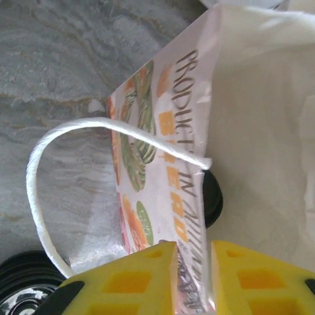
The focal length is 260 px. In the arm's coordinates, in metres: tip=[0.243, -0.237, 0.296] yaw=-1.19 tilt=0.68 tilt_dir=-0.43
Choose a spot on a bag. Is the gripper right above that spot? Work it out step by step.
Bag: at (291, 131)
Going straight down, the gripper lands at: (86, 185)
Gap right in the image ≈ 0.135 m
Gap up in the image ≈ 0.058 m
Image right, in the arm's axes = (cos(yaw), sin(yaw)) = (cos(-1.19), sin(-1.19)) = (0.372, -0.928)
Image up, in the arm's axes = (-sin(yaw), cos(yaw)) = (0.928, 0.372)
Move = gap right * image right + gap up * image up = 0.135 * (0.372, -0.928) + 0.058 * (0.928, 0.372) = (0.104, -0.104) m
New position = tip + move = (0.243, -0.237) + (0.104, -0.104) = (0.347, -0.341) m
Distance to move = sqrt(0.104^2 + (-0.104)^2) = 0.147 m
Lined up (within 0.02 m)? 0.147 >= 0.02, so no
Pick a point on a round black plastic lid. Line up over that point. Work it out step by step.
Round black plastic lid: at (213, 198)
Going straight down, the gripper lands at: (86, 185)
Gap right in the image ≈ 0.114 m
Gap up in the image ≈ -0.008 m
Image right, in the arm's axes = (cos(yaw), sin(yaw)) = (cos(-1.19), sin(-1.19)) = (0.372, -0.928)
Image up, in the arm's axes = (-sin(yaw), cos(yaw)) = (0.928, 0.372)
Move = gap right * image right + gap up * image up = 0.114 * (0.372, -0.928) + (-0.008) * (0.928, 0.372) = (0.035, -0.109) m
New position = tip + move = (0.243, -0.237) + (0.035, -0.109) = (0.278, -0.346) m
Distance to move = sqrt(0.035^2 + (-0.109)^2) = 0.114 m
Lined up already (within 0.02 m)? 0.114 >= 0.02, so no
